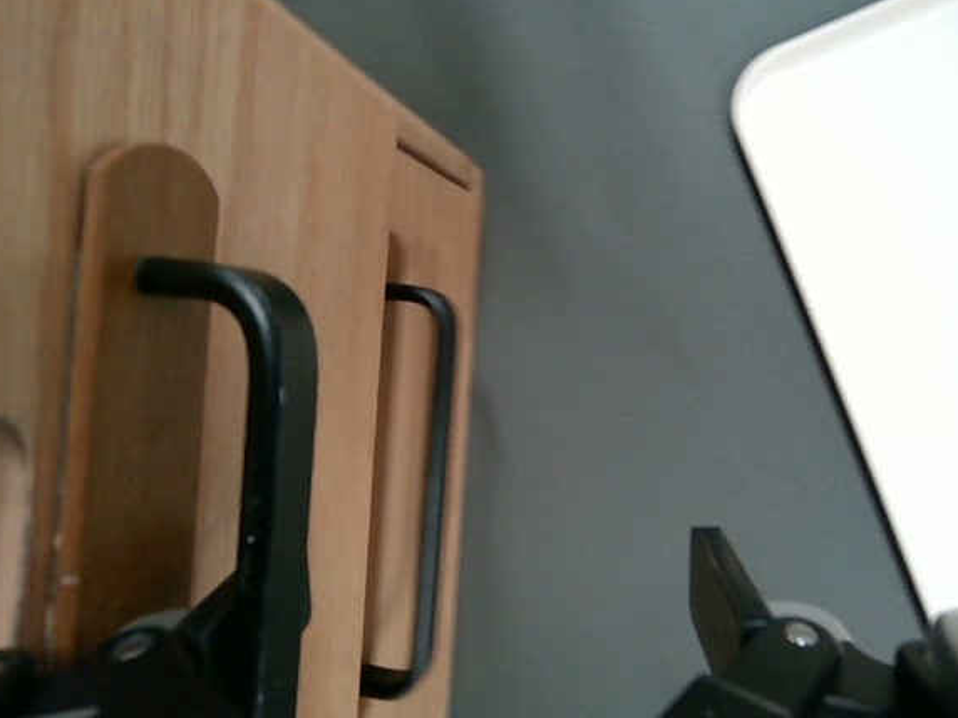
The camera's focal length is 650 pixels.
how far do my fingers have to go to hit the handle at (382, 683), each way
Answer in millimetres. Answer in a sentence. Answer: For the jaws to reach the handle at (382, 683), they need to travel 53 mm to the left, 112 mm down and 96 mm forward.
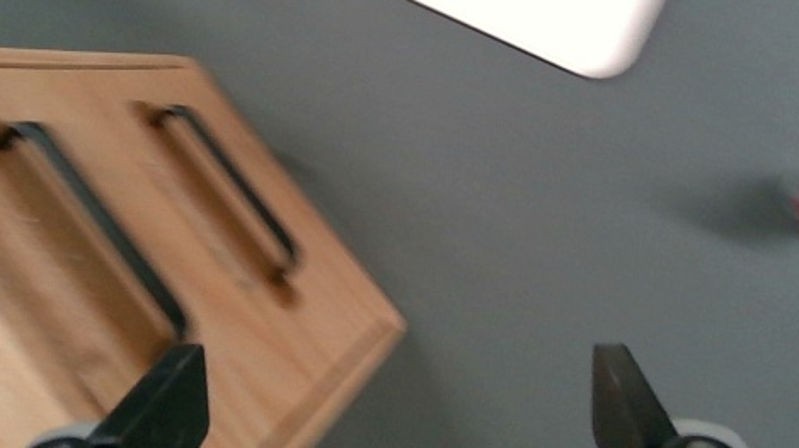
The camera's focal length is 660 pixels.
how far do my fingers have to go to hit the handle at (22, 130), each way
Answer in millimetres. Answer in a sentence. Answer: For the jaws to reach the handle at (22, 130), they need to travel 235 mm to the left, 23 mm up and 235 mm forward.
